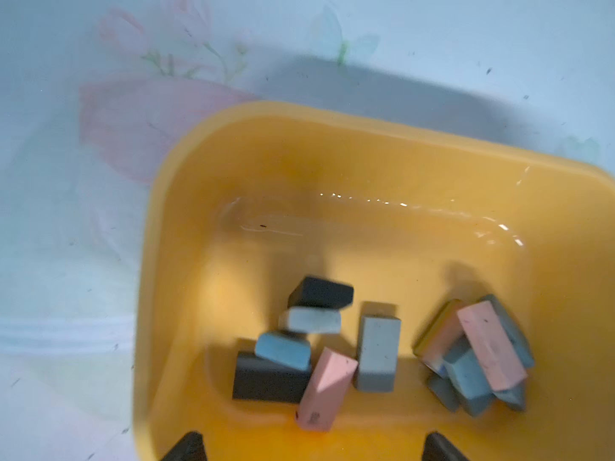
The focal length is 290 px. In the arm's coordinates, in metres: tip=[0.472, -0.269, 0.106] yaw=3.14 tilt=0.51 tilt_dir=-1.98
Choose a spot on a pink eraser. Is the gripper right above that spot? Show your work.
Pink eraser: pixel (326, 391)
Going straight down, the gripper lands at: (291, 361)
Offset right in the picture: about 0.020 m
Offset up in the picture: about -0.017 m
Picture right, in the arm's axes = (cos(yaw), sin(yaw)) = (cos(3.14), sin(3.14)) = (-1.000, 0.002)
Picture up, in the arm's axes = (-sin(yaw), cos(yaw)) = (-0.002, -1.000)
Move = offset right * picture right + offset up * picture up = 0.020 * (-1.000, 0.002) + (-0.017) * (-0.002, -1.000) = (-0.020, 0.017) m
Goal = tip + move = (0.472, -0.269) + (-0.020, 0.017) = (0.452, -0.252) m
Distance to move = sqrt((-0.020)^2 + 0.017^2) = 0.026 m
Lined up (within 0.02 m)? 0.026 >= 0.02, so no
